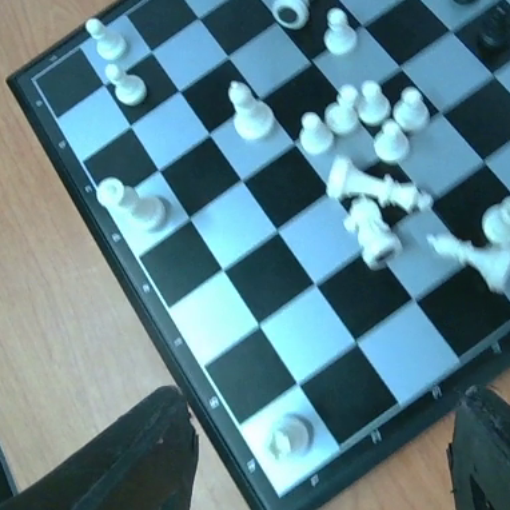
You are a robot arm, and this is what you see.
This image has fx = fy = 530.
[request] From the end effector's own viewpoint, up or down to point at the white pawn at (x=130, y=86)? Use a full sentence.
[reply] In image space, the end effector points at the white pawn at (x=130, y=86) after moving up.
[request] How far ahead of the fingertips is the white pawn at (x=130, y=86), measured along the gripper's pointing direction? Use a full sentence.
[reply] The axial distance from the jaws to the white pawn at (x=130, y=86) is 202 millimetres.
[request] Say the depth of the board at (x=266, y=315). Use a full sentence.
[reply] From the viewpoint of this photo, the board at (x=266, y=315) is 239 millimetres away.
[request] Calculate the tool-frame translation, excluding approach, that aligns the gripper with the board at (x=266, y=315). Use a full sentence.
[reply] The alignment correction needed for the board at (x=266, y=315) in the gripper frame is 26 millimetres left and 68 millimetres down.
